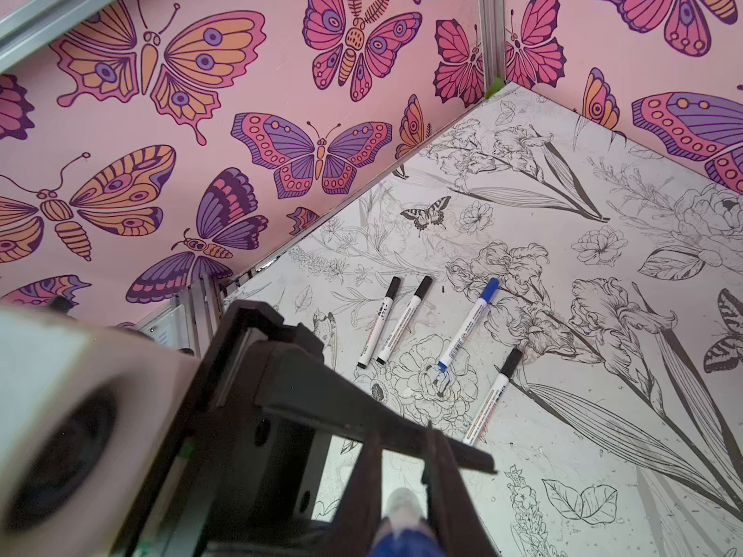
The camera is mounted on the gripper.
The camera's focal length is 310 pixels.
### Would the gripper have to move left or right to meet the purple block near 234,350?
not in view

